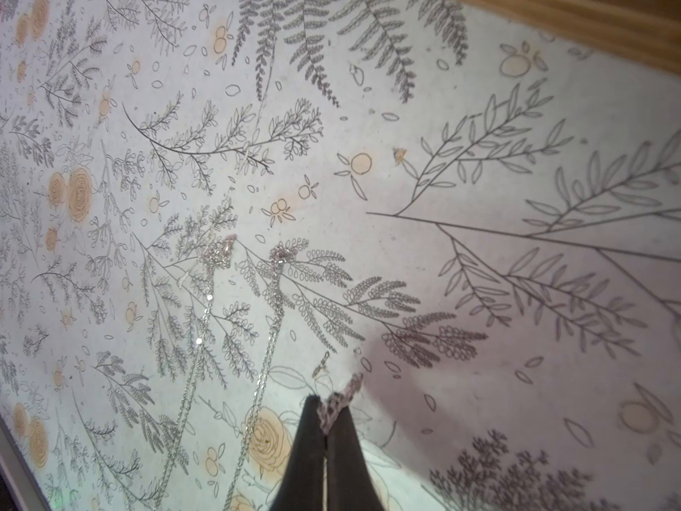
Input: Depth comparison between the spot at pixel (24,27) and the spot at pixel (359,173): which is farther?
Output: It would be the spot at pixel (24,27).
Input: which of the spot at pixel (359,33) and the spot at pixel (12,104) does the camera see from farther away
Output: The spot at pixel (12,104) is further.
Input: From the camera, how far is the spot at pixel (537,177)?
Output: That's 0.092 meters.
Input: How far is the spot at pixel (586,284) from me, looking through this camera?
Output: Close to 0.087 meters.
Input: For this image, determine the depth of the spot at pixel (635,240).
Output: About 0.083 meters.
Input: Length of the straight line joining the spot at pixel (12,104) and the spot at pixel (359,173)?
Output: Roughly 0.395 meters.
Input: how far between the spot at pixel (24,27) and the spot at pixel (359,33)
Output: It's about 0.375 meters.
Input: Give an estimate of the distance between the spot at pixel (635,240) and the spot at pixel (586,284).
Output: Around 0.016 meters, point to point.
